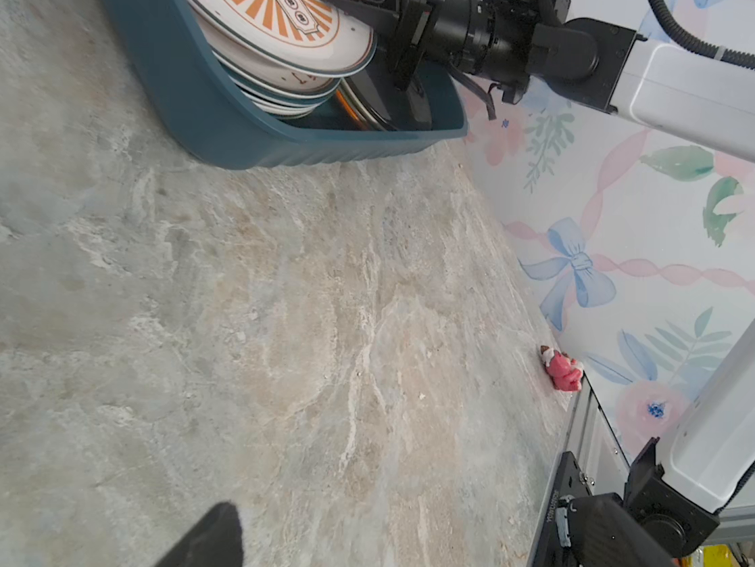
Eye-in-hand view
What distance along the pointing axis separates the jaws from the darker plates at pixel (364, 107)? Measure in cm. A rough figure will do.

Estimated 37 cm.

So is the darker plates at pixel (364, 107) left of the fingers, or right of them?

Going by the photo, left.

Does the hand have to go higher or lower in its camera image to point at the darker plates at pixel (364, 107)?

I'd say up.

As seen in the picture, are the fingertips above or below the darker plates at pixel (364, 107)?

The fingertips appear below the darker plates at pixel (364, 107) in the picture.

